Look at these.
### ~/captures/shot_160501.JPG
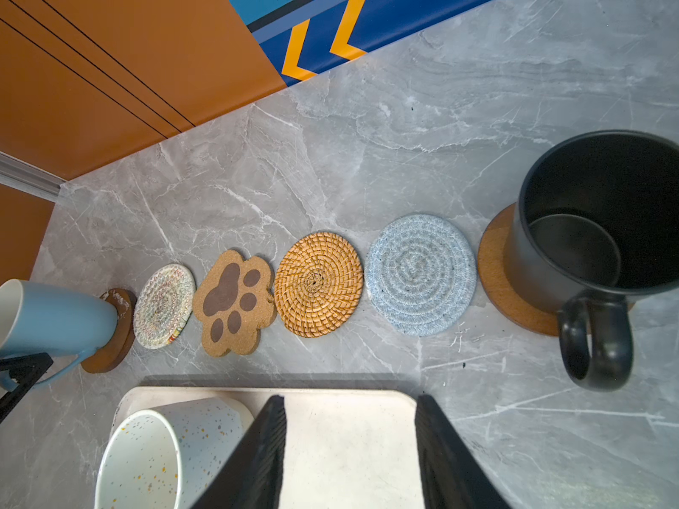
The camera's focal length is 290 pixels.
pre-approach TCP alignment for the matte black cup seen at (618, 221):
Right 18.4 cm, up 1.4 cm
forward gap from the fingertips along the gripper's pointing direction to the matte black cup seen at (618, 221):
11.9 cm
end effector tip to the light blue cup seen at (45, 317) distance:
41.8 cm
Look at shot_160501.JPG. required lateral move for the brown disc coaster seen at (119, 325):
Left
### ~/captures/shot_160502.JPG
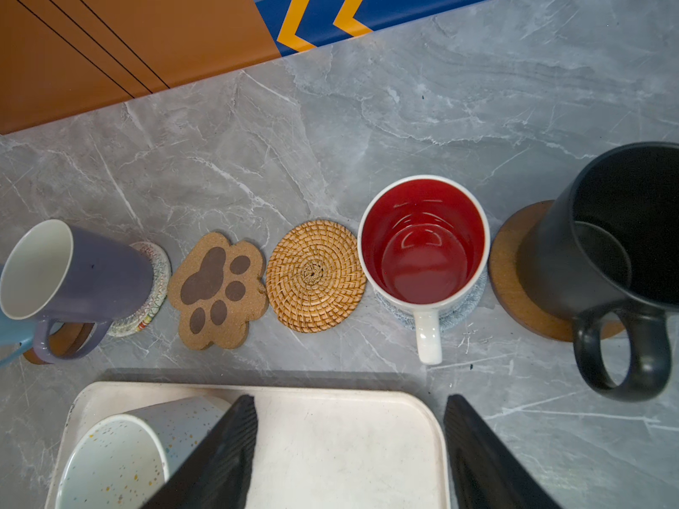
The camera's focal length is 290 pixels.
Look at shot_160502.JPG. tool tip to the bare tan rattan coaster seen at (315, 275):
19.7 cm
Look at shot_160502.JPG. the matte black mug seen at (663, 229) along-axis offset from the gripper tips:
10.1 cm
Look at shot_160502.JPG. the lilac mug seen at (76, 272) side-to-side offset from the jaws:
Left 24.5 cm
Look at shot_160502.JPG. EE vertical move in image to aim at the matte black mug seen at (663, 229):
Up
